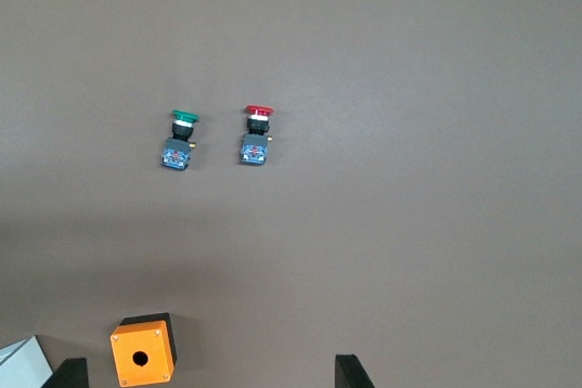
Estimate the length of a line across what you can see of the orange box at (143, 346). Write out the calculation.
Physical size ≈ 9.4 cm
Endpoints: (139, 317), (149, 383)
Size in the image = √((149 - 139)² + (383 - 317)²) = 67 px
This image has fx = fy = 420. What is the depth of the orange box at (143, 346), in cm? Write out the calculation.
Distance from the camera = focal length · physical size / size in the image = 420 · 9.4 / 67 = 58.9 cm
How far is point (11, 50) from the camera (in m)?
0.588
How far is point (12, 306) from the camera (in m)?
0.638
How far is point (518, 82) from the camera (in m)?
0.578
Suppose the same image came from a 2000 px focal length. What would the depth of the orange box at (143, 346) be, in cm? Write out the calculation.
Distance from the camera = focal length · physical size / size in the image = 2000 · 9.4 / 67 = 280.6 cm
